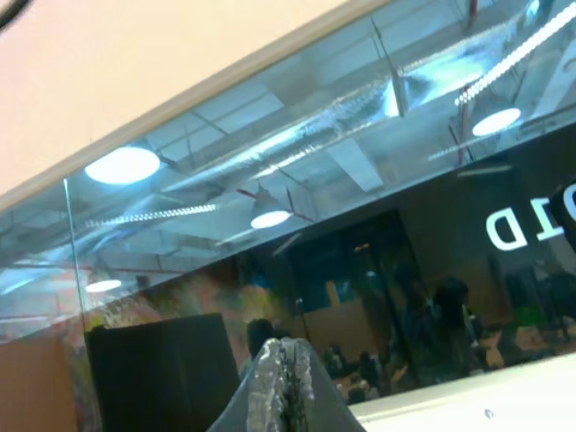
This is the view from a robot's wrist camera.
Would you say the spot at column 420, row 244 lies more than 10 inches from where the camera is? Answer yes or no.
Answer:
Yes
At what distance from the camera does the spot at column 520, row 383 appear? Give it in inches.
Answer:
29.0
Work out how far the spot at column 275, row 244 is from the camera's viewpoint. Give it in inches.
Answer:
41.6
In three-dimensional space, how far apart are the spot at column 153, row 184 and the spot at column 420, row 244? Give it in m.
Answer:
0.802
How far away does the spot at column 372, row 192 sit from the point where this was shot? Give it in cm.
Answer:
96.8
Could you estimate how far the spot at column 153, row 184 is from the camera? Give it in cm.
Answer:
120.4
